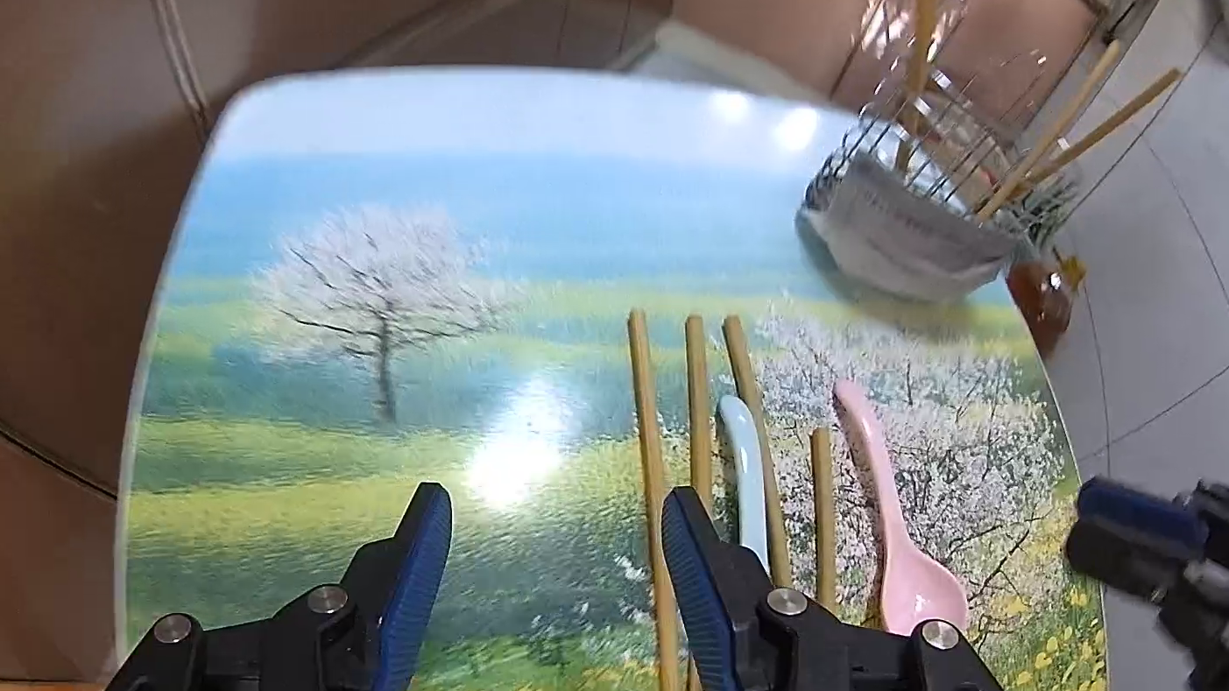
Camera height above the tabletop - 21 centimeters
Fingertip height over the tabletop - 8 centimeters
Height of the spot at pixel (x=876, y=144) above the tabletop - 8 centimeters
